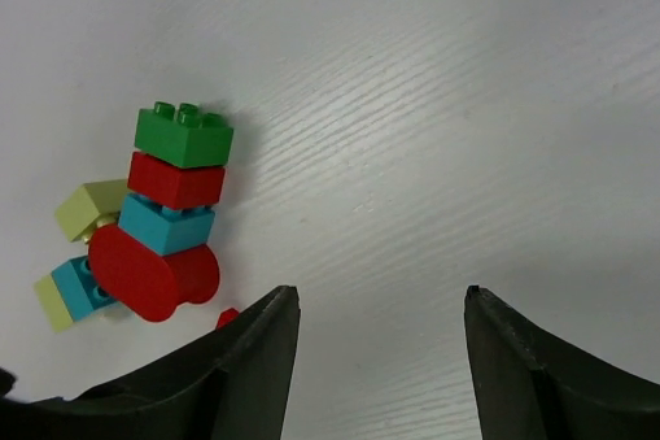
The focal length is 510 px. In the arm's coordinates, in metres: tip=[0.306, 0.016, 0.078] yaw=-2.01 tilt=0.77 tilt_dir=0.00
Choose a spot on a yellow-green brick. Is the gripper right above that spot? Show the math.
Yellow-green brick: pixel (60, 318)
Going straight down, the gripper lands at: (453, 244)
Gap right in the image ≈ -0.219 m
Gap up in the image ≈ -0.053 m
Image right, in the arm's axes = (cos(yaw), sin(yaw)) = (cos(-2.01), sin(-2.01)) = (-0.425, -0.905)
Image up, in the arm's axes = (-sin(yaw), cos(yaw)) = (0.905, -0.425)
Move = gap right × image right + gap up × image up = -0.219 × (-0.425, -0.905) + (-0.053) × (0.905, -0.425) = (0.045, 0.221) m
New position = tip + move = (0.306, 0.016) + (0.045, 0.221) = (0.351, 0.237) m
Length of the move = √(0.045² + 0.221²) = 0.226 m
Lined up (within 0.02 m)? 0.226 ≥ 0.02, so no
